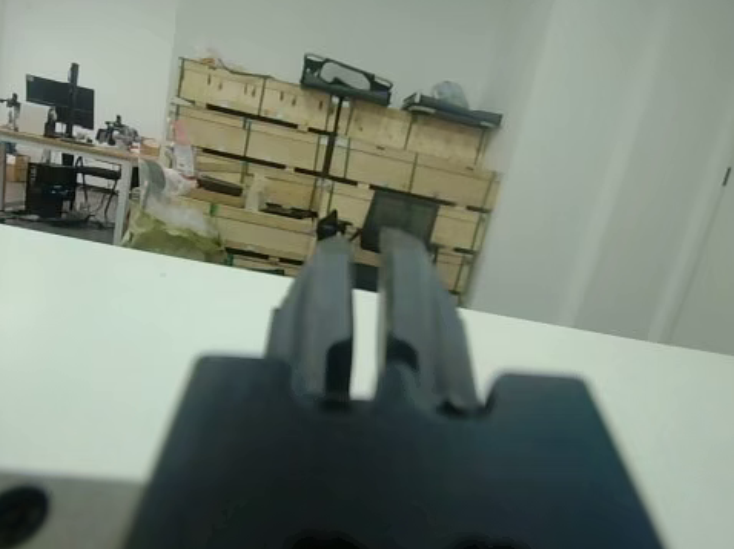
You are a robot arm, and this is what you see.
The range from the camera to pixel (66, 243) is 0.65 m.
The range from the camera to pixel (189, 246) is 2.16 m.
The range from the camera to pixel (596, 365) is 0.58 m.
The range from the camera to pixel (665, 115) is 2.82 m.
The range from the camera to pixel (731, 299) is 2.48 m.
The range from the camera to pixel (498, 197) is 3.01 m.
